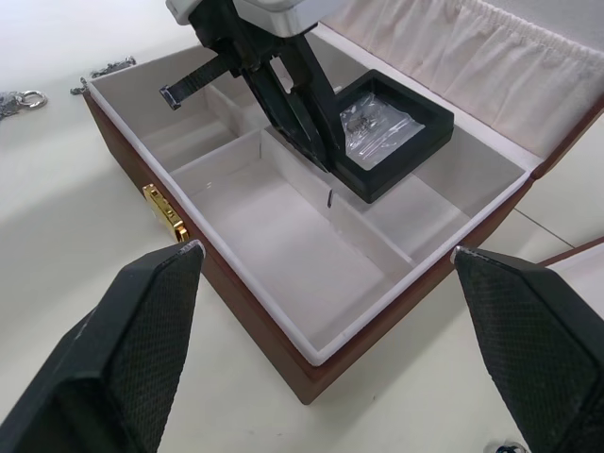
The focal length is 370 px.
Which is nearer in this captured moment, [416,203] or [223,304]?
[223,304]

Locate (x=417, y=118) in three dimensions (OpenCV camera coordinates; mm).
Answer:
(74, -68, 232)

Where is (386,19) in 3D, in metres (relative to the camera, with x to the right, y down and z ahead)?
(0.061, -0.147, 0.260)

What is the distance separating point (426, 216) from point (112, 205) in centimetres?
21.2

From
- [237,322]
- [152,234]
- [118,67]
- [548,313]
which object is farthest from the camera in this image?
[118,67]

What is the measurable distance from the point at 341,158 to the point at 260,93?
0.057 m

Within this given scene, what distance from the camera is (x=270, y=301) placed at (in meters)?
0.155

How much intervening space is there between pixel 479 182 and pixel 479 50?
3.18 inches

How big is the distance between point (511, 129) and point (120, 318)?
9.68 inches

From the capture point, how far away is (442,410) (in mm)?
188

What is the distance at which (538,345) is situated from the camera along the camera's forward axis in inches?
2.71

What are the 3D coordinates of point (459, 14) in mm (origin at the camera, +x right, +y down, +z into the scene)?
(97, -130, 223)

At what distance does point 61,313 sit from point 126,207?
0.077 meters

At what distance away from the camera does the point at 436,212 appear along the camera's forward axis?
25.1 centimetres

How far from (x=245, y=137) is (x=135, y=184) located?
0.084 meters

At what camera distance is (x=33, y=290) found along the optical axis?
0.208 m

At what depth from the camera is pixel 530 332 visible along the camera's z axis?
0.233ft

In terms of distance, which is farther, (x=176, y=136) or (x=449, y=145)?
(x=176, y=136)

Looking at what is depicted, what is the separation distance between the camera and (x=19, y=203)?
0.797ft

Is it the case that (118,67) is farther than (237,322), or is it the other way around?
(118,67)

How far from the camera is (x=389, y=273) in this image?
21.6cm

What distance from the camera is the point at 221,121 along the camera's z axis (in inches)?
11.44

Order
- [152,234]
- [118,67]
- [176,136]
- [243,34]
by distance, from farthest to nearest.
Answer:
[118,67]
[176,136]
[152,234]
[243,34]
